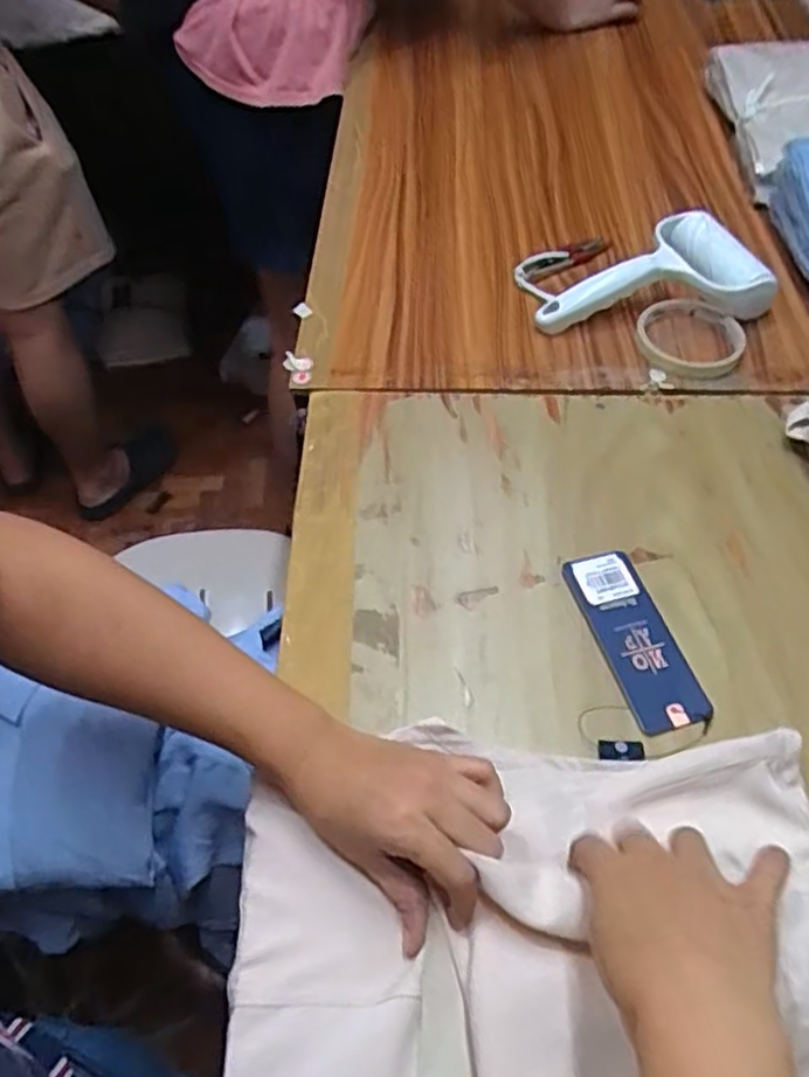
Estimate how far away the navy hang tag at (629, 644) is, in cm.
46.8
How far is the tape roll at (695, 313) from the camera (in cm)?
62.8
